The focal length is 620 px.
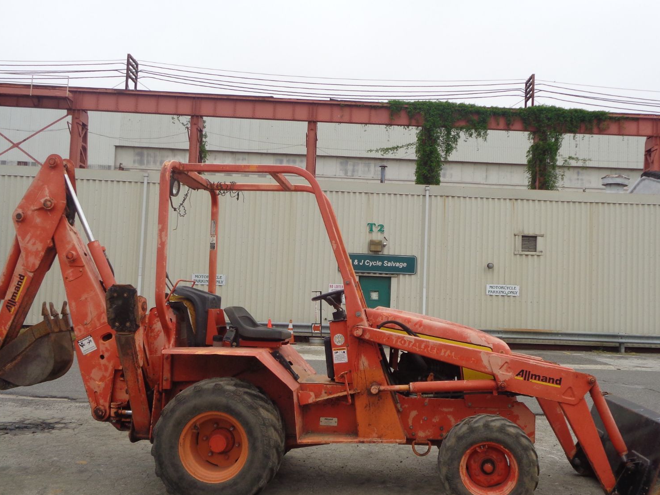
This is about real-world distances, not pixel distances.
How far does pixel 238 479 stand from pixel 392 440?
1124 millimetres

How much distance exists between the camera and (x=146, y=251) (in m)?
17.0

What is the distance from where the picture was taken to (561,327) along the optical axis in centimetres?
1660

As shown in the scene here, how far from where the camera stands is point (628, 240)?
54.8 feet

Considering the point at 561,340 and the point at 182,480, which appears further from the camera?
the point at 561,340

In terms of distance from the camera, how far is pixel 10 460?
5.47m

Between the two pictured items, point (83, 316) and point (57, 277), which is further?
point (57, 277)

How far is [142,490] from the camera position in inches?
187

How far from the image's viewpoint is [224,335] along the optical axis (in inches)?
193

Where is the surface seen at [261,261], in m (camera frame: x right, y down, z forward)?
(-1.84, 0.38, 16.89)

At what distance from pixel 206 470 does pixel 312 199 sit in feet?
43.4

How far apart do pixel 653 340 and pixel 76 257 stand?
15.8 m

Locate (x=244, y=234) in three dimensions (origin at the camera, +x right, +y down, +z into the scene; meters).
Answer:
(-2.30, -0.34, 16.97)

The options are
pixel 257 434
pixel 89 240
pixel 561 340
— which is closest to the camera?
pixel 257 434

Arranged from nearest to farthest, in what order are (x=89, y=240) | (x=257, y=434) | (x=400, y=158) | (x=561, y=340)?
1. (x=257, y=434)
2. (x=89, y=240)
3. (x=561, y=340)
4. (x=400, y=158)

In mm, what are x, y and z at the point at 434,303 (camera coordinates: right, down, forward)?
(2888, 1556, 16903)

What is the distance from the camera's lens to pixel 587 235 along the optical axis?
1677 centimetres

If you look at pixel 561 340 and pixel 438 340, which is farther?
pixel 561 340

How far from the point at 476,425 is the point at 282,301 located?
42.1 ft

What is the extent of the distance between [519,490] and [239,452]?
1976 mm

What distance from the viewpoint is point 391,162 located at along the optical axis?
1487 inches

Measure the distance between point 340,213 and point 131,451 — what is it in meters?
11.7

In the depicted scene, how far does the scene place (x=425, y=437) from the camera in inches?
179
